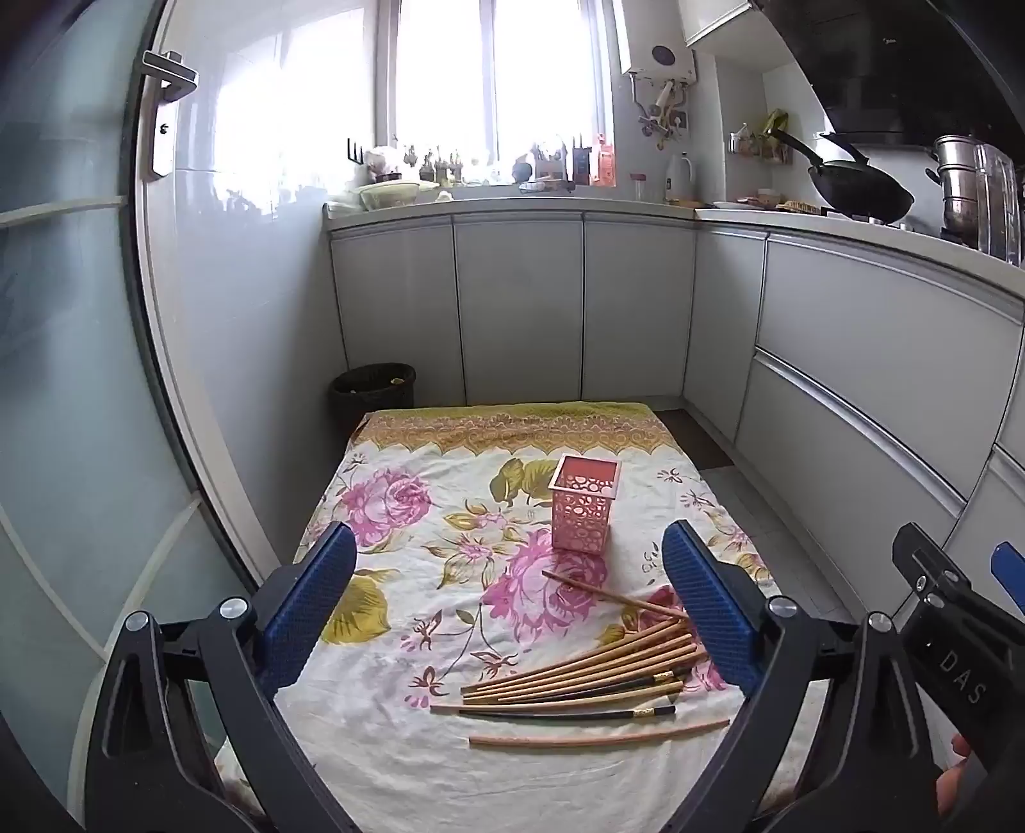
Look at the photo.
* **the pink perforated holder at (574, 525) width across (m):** 0.067
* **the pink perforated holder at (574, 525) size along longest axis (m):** 0.119
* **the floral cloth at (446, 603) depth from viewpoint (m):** 0.412
